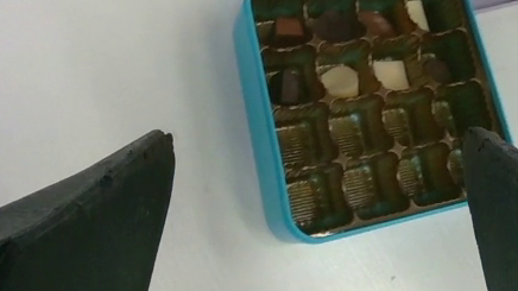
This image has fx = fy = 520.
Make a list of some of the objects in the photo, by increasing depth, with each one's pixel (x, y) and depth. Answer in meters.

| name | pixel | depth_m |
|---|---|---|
| chocolate piece | [286, 86] | 0.374 |
| chocolate piece | [288, 31] | 0.378 |
| chocolate piece | [333, 26] | 0.392 |
| chocolate piece | [376, 24] | 0.413 |
| chocolate piece | [434, 68] | 0.423 |

